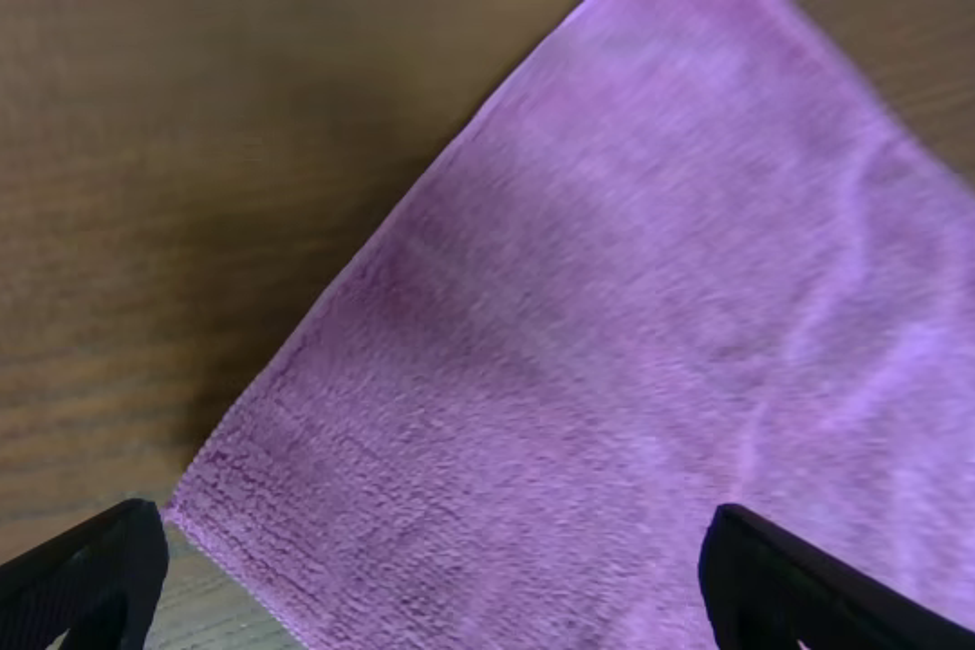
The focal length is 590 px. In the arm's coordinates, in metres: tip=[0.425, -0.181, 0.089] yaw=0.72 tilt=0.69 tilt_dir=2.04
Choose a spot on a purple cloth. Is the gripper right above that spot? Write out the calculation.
Purple cloth: pixel (654, 324)
Where the gripper would land: (362, 490)
Offset right in the image ~ 0.109 m
Offset up in the image ~ 0.062 m
Image right, in the arm's axes = (cos(yaw), sin(yaw)) = (cos(0.72), sin(0.72)) = (0.752, 0.659)
Image up, in the arm's axes = (-sin(yaw), cos(yaw)) = (-0.659, 0.752)
Move = offset right * image right + offset up * image up = 0.109 * (0.752, 0.659) + 0.062 * (-0.659, 0.752) = (0.041, 0.118) m
Target = tip + move = (0.425, -0.181) + (0.041, 0.118) = (0.466, -0.063) m
Distance to move = sqrt(0.041**2 + 0.118**2) = 0.125 m
Lined up (within 0.02 m)? 0.125 >= 0.02, so no
